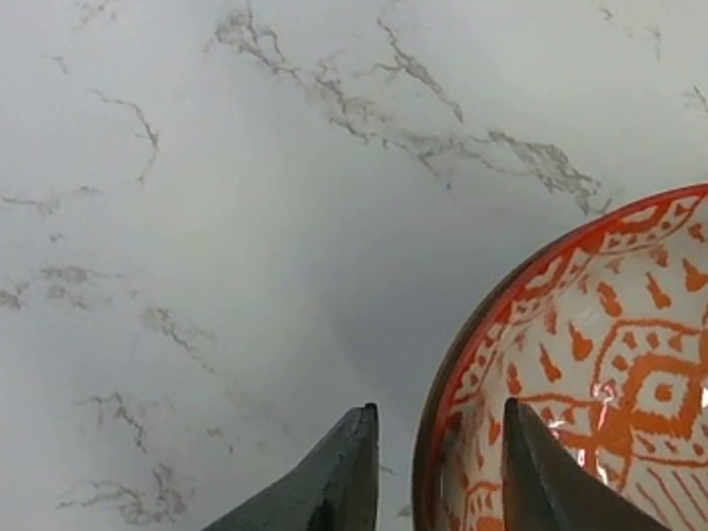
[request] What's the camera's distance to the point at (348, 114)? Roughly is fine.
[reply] Close to 0.23 m.
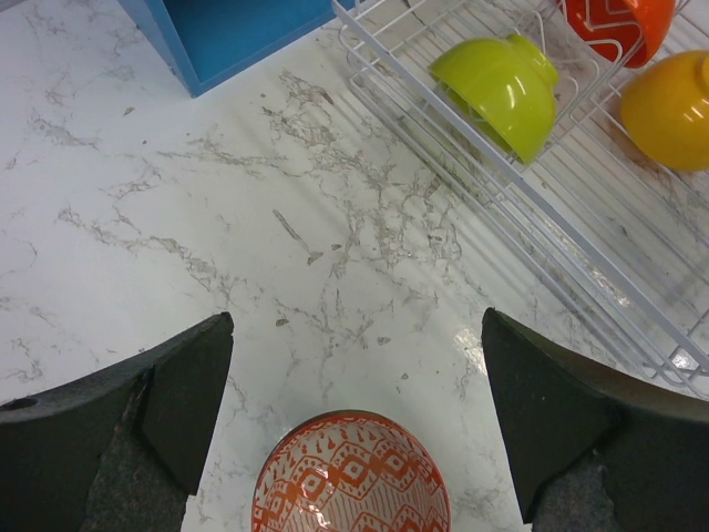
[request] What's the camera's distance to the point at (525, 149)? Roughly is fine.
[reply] Close to 0.30 m.
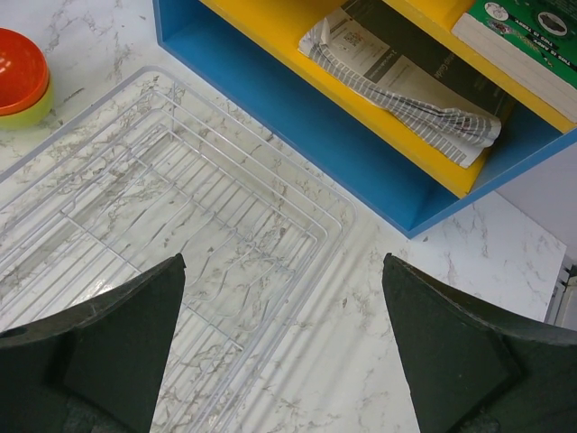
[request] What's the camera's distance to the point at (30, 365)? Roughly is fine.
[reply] Close to 0.06 m.
